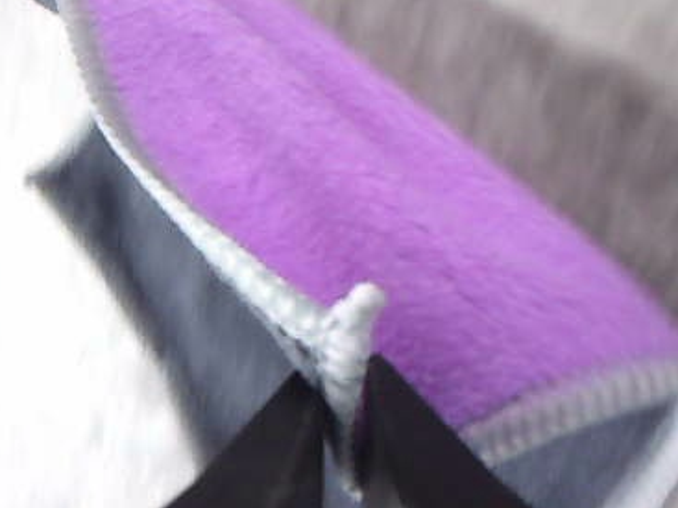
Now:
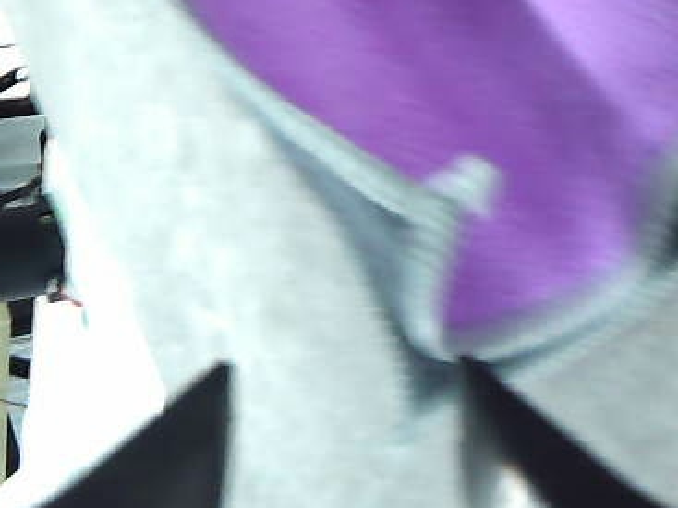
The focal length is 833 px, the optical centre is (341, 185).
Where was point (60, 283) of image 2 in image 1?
out of view
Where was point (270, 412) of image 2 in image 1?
out of view
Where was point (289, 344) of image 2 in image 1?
out of view
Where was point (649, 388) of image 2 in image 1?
out of view
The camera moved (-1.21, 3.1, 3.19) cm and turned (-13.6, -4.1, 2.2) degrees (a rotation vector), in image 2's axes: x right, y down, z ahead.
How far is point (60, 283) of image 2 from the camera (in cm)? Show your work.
In image 1: out of view, so can't triangulate
Estimated depth ≈ 56.3 cm
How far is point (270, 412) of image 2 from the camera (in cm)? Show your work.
In image 1: out of view, so can't triangulate
Estimated depth ≈ 29.9 cm
